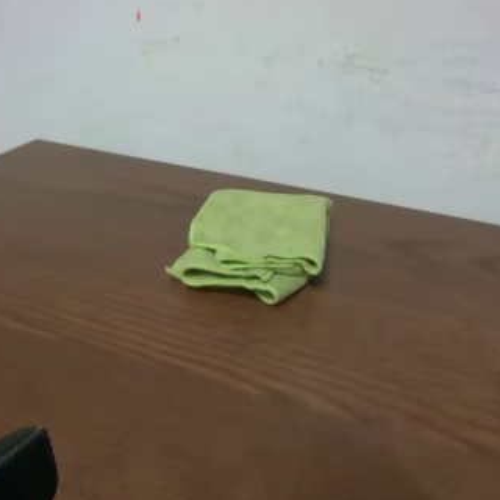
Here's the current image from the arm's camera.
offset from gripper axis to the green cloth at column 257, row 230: 2.4 centimetres to the left, 9.0 centimetres down.
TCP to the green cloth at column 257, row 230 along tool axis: 35.1 centimetres.
